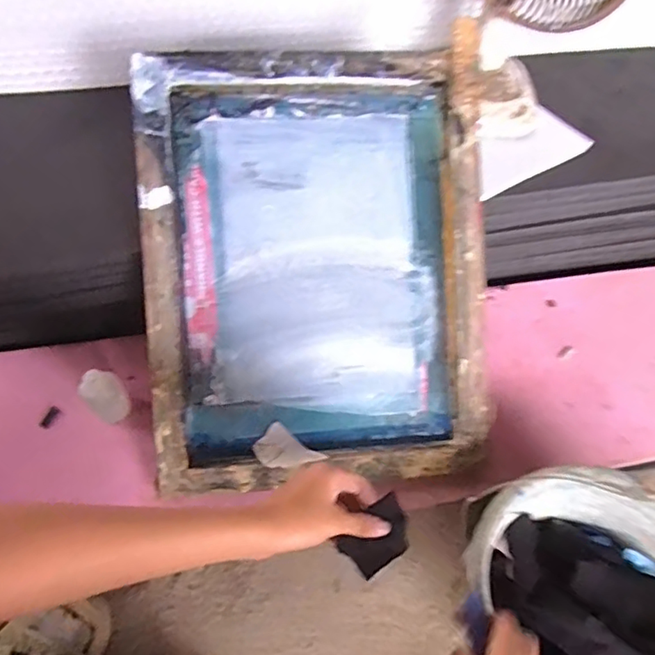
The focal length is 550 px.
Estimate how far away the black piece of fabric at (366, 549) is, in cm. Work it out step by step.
Edges: (392, 491), (368, 581)
Physical size: about 7.5 cm
Size in pixels = sqrt((392 - 368)^2 + (581 - 491)^2) = 93 px
Depth = focal length * physical size / size in pixels = 550 * 7.5 / 93 = 44.4 cm
